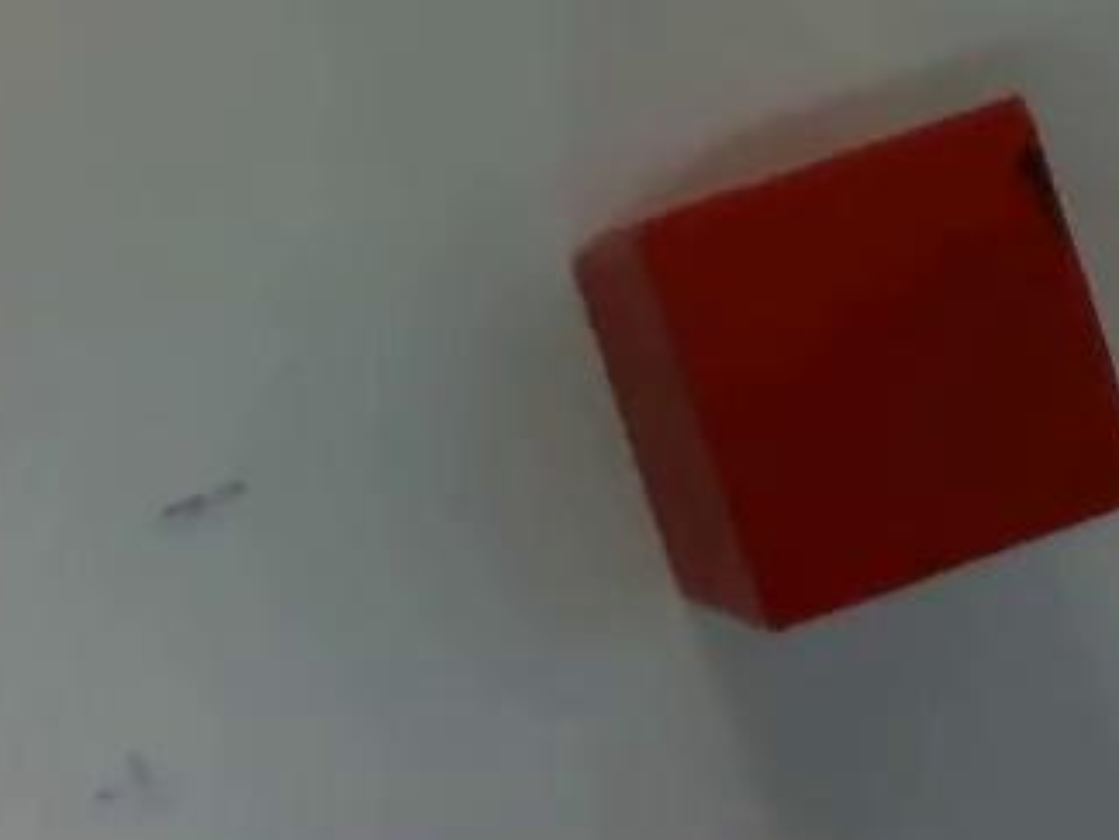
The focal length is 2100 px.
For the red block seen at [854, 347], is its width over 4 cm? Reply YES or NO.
YES

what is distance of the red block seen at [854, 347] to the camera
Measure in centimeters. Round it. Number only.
24

